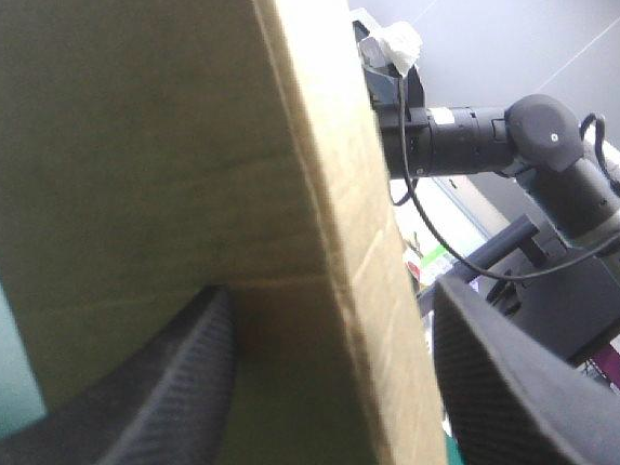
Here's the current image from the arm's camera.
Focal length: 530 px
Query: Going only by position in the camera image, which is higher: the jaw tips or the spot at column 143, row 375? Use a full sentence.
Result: The jaw tips are higher in the camera image.
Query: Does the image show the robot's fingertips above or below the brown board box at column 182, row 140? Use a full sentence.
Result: The robot's fingertips appear below the brown board box at column 182, row 140 in the image.
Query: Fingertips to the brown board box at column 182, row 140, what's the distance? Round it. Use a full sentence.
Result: The distance separating the brown board box from the fingertips is 2 in.
